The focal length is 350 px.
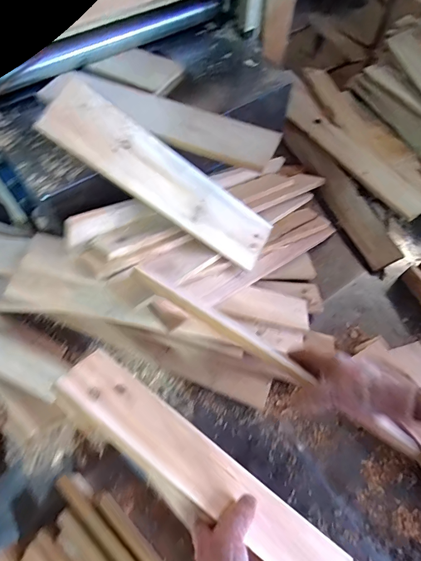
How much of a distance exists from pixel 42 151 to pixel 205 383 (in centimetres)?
48.0

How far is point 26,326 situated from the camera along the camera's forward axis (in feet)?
2.166

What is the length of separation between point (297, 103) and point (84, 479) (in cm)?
97.1

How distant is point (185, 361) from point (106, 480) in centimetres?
22.7

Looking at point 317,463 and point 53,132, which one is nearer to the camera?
point 53,132

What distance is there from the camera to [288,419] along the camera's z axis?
613mm

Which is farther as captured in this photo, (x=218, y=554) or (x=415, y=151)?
(x=415, y=151)

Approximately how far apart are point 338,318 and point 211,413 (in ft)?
1.054

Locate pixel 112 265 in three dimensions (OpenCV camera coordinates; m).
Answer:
(-0.154, -0.024, 0.547)

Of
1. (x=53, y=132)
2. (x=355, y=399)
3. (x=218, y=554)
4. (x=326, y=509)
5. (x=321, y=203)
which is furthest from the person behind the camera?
(x=321, y=203)

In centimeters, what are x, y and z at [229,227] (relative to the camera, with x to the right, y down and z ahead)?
(3.4, -9.4, 61.7)

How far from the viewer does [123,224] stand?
62.0 cm

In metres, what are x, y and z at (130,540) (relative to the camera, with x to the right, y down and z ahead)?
(-0.106, 0.344, 0.462)

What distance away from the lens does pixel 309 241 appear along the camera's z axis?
0.753 metres

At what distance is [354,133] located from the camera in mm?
902

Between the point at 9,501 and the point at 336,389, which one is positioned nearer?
the point at 336,389

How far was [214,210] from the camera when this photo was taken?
606 mm

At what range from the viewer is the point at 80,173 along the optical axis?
54.4cm

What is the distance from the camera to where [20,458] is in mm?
581

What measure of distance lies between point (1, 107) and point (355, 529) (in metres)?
0.911

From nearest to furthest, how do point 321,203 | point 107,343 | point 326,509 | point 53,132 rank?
1. point 53,132
2. point 326,509
3. point 107,343
4. point 321,203

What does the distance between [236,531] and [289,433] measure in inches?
10.47

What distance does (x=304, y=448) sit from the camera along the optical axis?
1.948 feet
